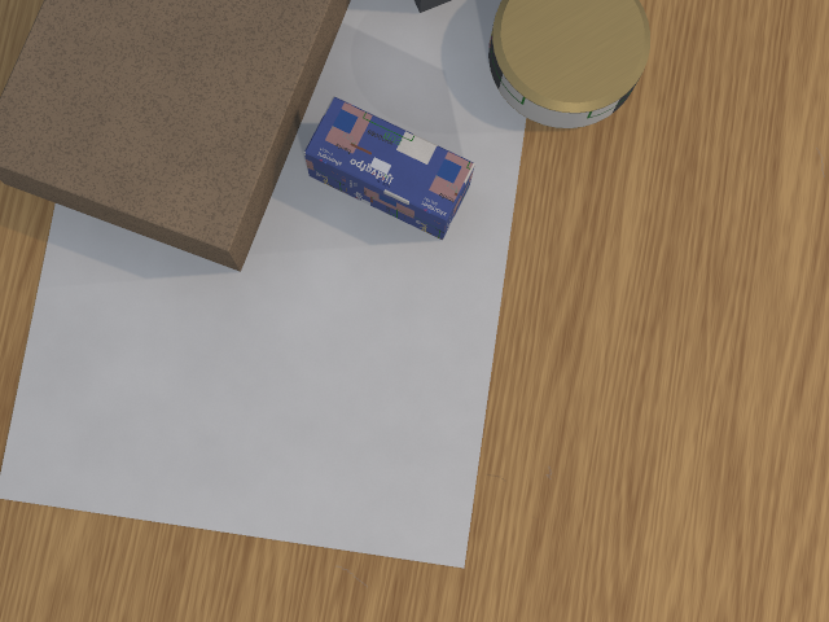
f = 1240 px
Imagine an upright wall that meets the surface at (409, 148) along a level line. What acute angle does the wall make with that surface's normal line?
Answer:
About 0°.
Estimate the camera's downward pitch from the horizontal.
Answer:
About 80°.
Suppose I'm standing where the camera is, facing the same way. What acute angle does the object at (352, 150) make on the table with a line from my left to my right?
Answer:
About 26°.
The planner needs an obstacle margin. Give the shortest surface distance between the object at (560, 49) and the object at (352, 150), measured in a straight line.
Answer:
About 0.05 meters.
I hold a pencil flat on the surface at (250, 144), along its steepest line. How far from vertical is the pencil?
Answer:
About 90°.
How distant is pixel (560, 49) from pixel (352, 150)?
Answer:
About 0.12 meters.
